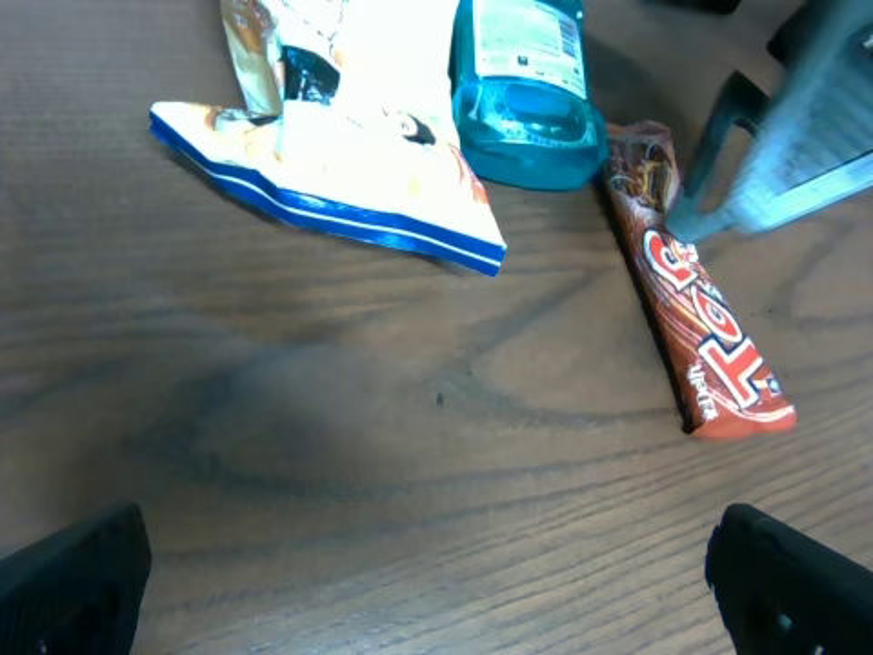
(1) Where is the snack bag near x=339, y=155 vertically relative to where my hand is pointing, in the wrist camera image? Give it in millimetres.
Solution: Approximately 34 millimetres up.
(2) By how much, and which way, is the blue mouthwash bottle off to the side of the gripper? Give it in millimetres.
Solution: It's 46 millimetres right.
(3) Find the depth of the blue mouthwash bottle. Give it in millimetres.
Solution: Looks like 267 millimetres.
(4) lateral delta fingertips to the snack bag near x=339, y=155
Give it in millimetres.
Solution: 32 millimetres left to line up with the snack bag near x=339, y=155.
